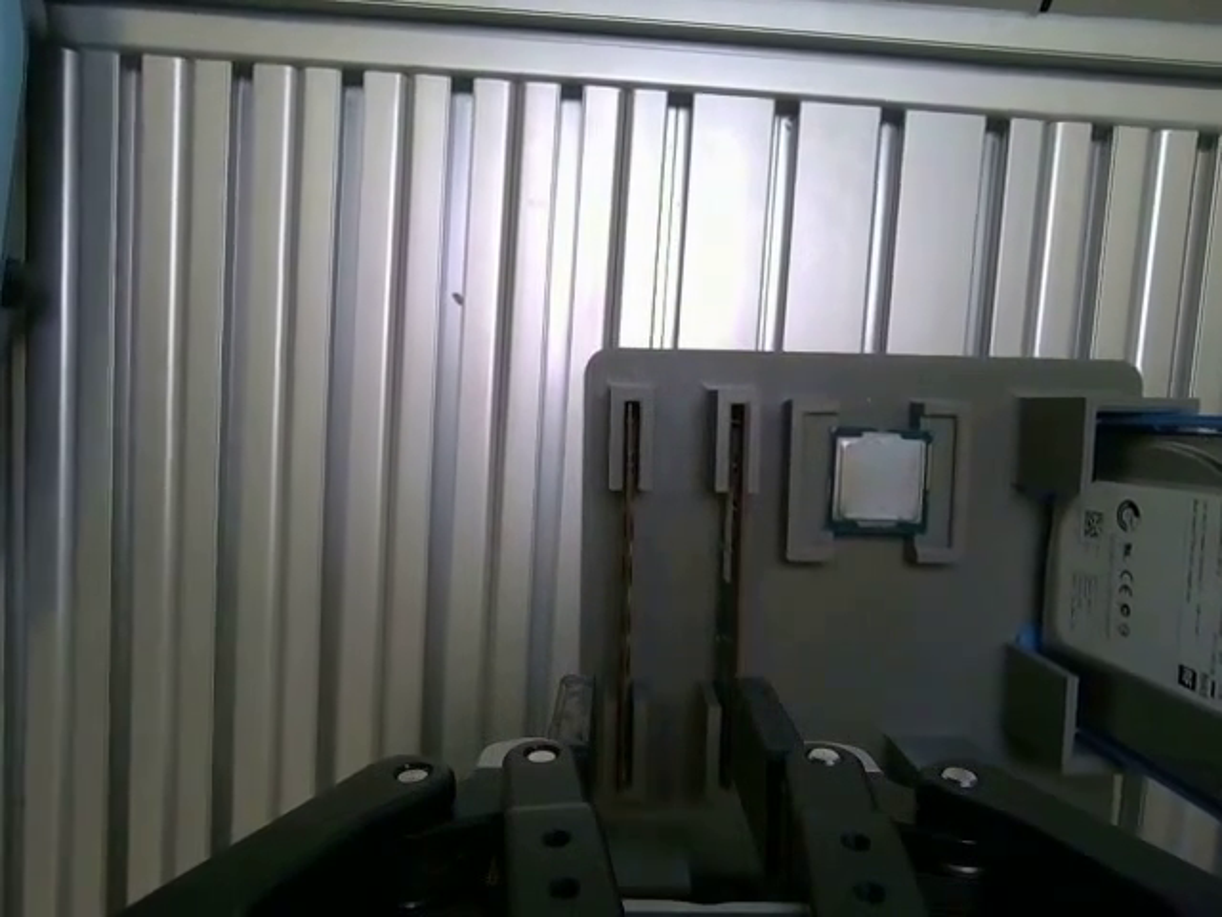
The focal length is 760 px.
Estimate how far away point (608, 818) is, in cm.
28.5
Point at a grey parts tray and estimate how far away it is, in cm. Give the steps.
Position in the image: (881, 631)
Endpoints: (584, 572), (1040, 583)
Apparent span = sqrt((1040 - 584)**2 + (583 - 572)**2) = 456 px
Physical span ~ 17.1 cm
Distance = focal length * physical span / apparent span = 760 * 17.1 / 456 = 28.5 cm
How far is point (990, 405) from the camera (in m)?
0.275
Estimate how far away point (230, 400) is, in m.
0.280
